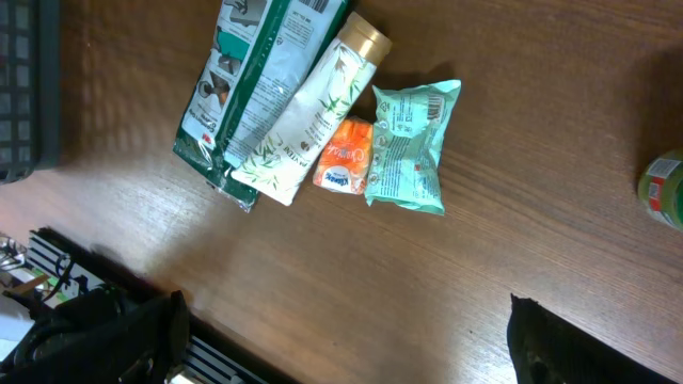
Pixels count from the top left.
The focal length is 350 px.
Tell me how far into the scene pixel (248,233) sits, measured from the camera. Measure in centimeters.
44.2 centimeters
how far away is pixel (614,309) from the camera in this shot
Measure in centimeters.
31.7 centimeters
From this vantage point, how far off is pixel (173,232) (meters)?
0.486 meters
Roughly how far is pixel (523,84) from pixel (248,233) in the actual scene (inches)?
13.6 inches
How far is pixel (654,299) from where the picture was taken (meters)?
0.305 meters
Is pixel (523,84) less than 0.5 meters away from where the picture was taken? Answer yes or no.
yes
